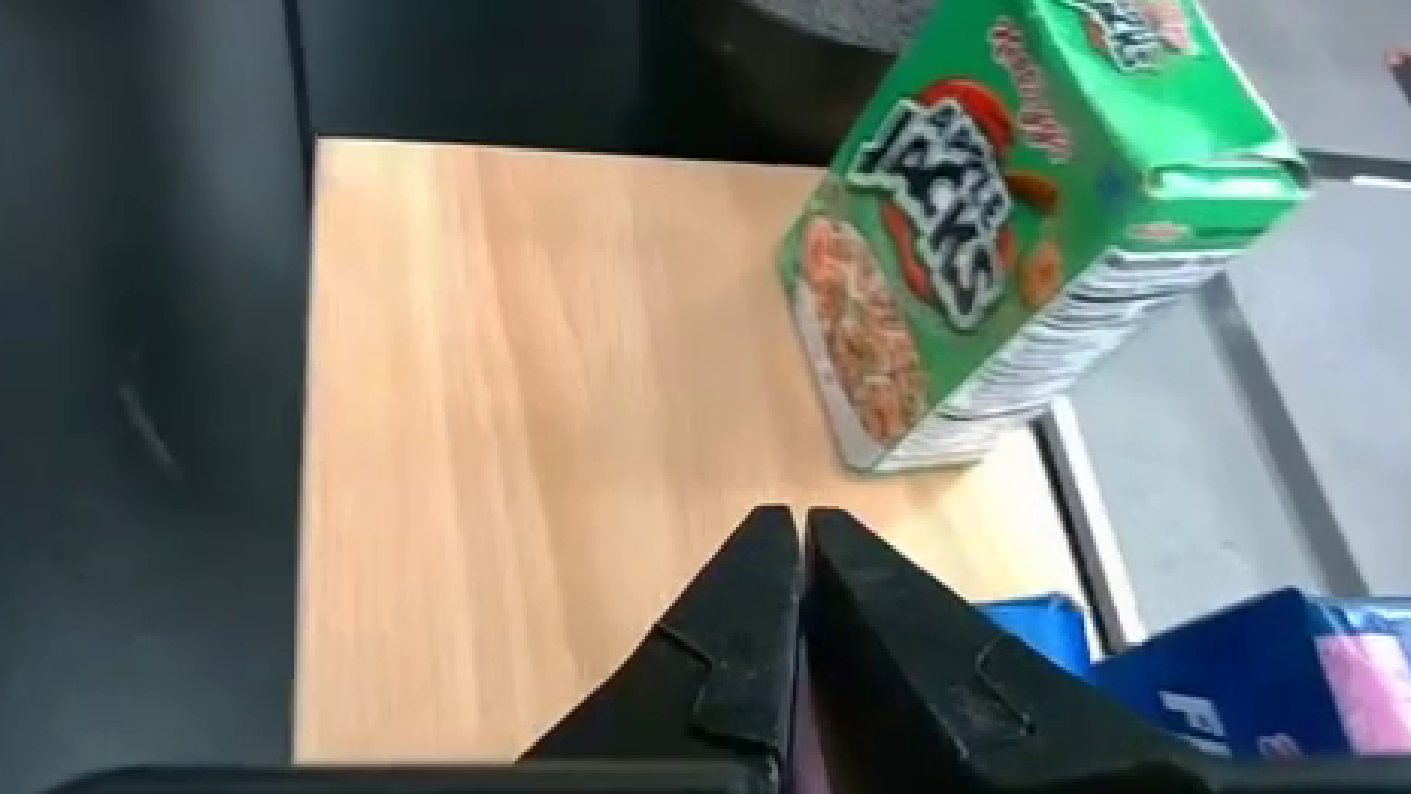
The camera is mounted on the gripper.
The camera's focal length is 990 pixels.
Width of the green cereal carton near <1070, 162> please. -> Around 0.079 meters across.
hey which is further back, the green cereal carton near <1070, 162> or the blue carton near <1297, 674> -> That's the green cereal carton.
